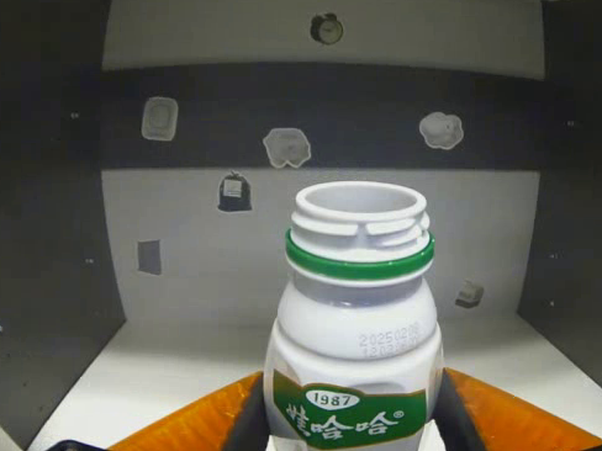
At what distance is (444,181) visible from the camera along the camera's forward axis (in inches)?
15.76

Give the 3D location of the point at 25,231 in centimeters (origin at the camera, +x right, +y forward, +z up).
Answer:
(-22.4, 26.2, -1.0)

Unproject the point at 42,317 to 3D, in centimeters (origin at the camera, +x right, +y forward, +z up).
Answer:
(-22.4, 27.7, -9.3)

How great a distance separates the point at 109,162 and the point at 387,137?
0.990 ft

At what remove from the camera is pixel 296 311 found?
0.10m

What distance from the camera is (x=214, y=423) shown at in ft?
0.35

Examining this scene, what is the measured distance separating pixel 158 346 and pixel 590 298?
45.7 centimetres

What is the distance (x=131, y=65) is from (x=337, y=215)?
38.1 cm

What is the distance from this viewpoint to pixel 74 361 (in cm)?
31.9

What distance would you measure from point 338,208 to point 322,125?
297mm

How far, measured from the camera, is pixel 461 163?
1.294 feet

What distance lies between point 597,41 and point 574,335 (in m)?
0.34

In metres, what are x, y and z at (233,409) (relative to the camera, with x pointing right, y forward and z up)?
(-0.024, 0.115, -0.068)

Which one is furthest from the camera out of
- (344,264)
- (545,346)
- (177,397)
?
(545,346)

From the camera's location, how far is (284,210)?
1.340ft

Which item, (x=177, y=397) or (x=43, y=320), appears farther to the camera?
(x=177, y=397)

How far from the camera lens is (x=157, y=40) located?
1.162 feet

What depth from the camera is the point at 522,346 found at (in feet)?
1.24

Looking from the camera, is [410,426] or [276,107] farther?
[276,107]

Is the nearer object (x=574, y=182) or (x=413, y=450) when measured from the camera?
(x=413, y=450)

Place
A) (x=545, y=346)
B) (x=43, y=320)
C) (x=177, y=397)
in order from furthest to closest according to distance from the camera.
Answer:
(x=545, y=346)
(x=177, y=397)
(x=43, y=320)

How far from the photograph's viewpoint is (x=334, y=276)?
9.1cm

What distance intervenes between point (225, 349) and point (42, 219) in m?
0.24
